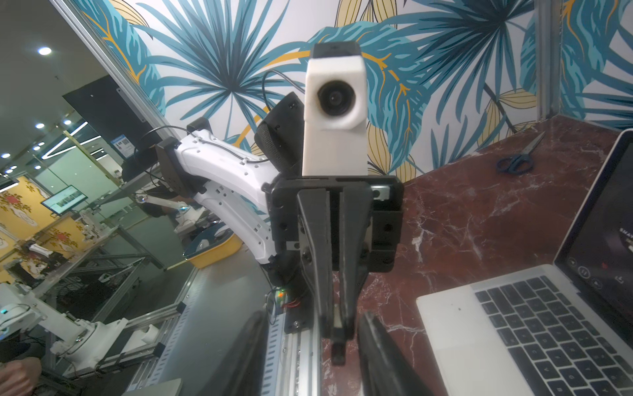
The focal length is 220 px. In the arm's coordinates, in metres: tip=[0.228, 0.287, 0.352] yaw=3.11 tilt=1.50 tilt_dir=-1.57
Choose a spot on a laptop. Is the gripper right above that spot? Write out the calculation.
Laptop: at (530, 332)
Spot straight below the gripper: (313, 323)
Gap right in the picture ≈ 0.181 m
Gap up in the picture ≈ 0.120 m (measured parallel to the ground, though from here the point appears below the landing spot)
Picture right, in the arm's axes = (cos(yaw), sin(yaw)) = (cos(3.11), sin(3.11)) = (-1.000, 0.032)
Picture up, in the arm's axes = (-sin(yaw), cos(yaw)) = (-0.032, -1.000)
Move = gap right · picture right + gap up · picture up = 0.181 · (-1.000, 0.032) + 0.120 · (-0.032, -1.000) = (-0.185, -0.114) m
New position = tip + move = (0.228, 0.287) + (-0.185, -0.114) = (0.043, 0.173) m
Distance to move = √((-0.185)² + (-0.114)²) = 0.217 m
Lined up (within 0.02 m)? 0.217 ≥ 0.02, so no
